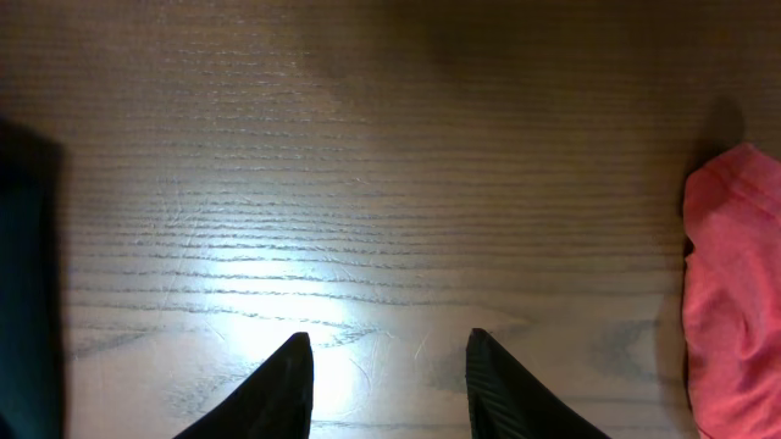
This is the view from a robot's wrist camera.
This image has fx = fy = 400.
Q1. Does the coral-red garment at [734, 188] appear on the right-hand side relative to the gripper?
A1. Yep

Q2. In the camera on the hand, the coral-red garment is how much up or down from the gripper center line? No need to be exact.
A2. Up 1 centimetre

